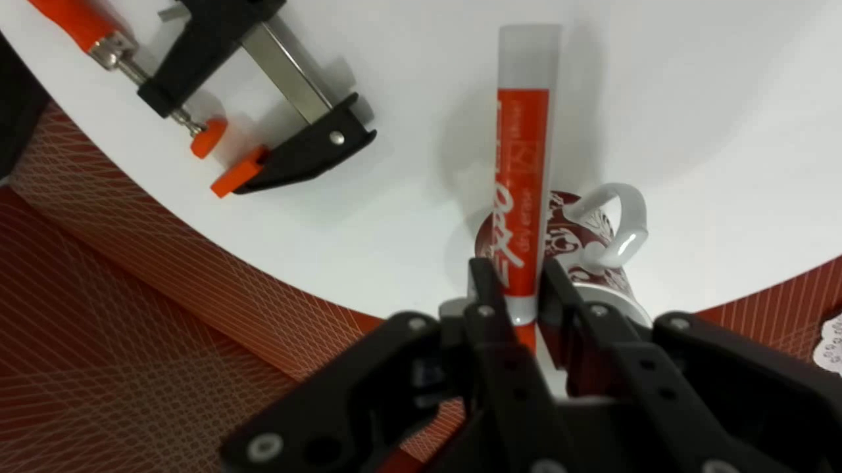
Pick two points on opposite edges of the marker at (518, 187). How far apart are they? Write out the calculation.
True size ≈ 1.5 cm
Endpoints: (495, 186), (545, 189)
Size in the image = √((545 - 495)² + (189 - 186)²) = 50 px
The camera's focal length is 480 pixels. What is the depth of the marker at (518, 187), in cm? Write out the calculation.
Distance from the camera = focal length · true size / size in the image = 480 · 1.5 / 50 = 14.4 cm
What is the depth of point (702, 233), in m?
0.31
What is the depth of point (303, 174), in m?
0.29
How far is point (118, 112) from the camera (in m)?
0.30
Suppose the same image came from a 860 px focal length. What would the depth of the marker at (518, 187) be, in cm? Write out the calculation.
Distance from the camera = focal length · true size / size in the image = 860 · 1.5 / 50 = 25.8 cm
